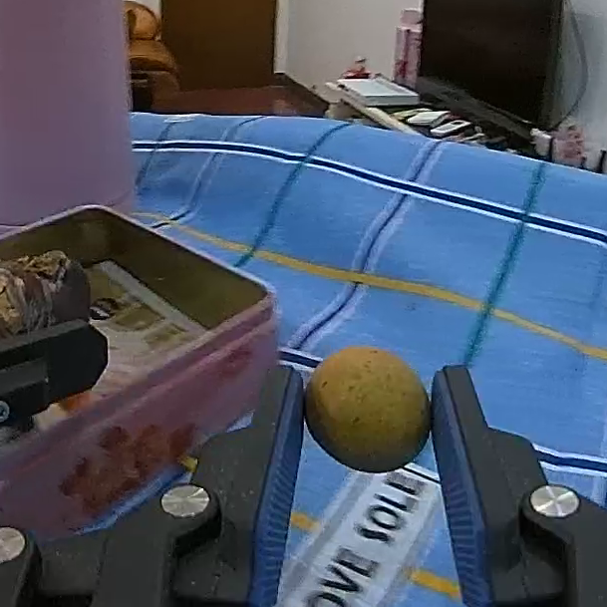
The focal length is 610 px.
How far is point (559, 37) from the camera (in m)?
1.628
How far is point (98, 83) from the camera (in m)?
0.380
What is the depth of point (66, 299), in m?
0.149
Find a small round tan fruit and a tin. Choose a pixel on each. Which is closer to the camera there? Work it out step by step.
Small round tan fruit: at (368, 408), depth ≈ 11.5 cm
Tin: at (156, 398), depth ≈ 20.1 cm
Depths: 11.5 < 20.1
Answer: small round tan fruit
